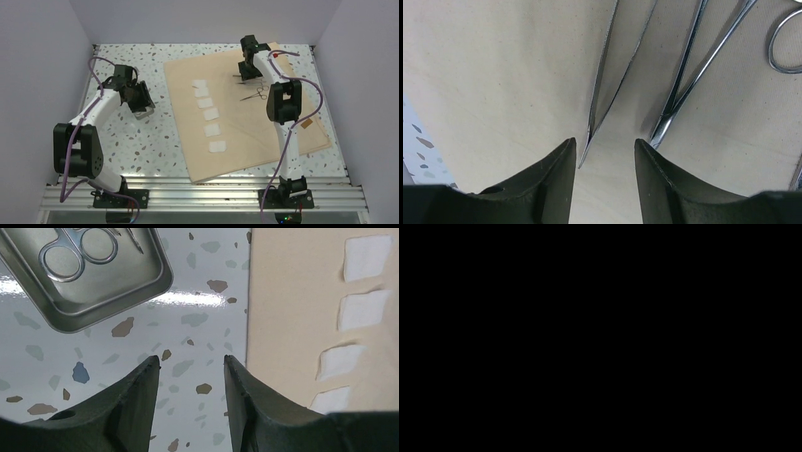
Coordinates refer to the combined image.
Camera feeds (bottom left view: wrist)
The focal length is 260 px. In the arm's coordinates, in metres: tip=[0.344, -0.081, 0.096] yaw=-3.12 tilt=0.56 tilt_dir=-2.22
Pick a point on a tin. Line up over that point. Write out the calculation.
Tin: at (109, 297)
Going straight down, the gripper lands at: (159, 307)
Error right in the picture ≈ -0.039 m
Error up in the picture ≈ 0.015 m
Picture right, in the arm's axes = (cos(yaw), sin(yaw)) = (cos(-3.12), sin(-3.12)) = (-1.000, -0.022)
Picture up, in the arm's axes = (-sin(yaw), cos(yaw)) = (0.022, -1.000)
Move = error right * picture right + error up * picture up = -0.039 * (-1.000, -0.022) + 0.015 * (0.022, -1.000) = (0.039, -0.014) m
New position = tip + move = (0.344, -0.081) + (0.039, -0.014) = (0.383, -0.095) m
Length of the move = sqrt(0.039^2 + (-0.014)^2) = 0.041 m
Lined up before moving (within 0.02 m)? 0.041 >= 0.02, so no
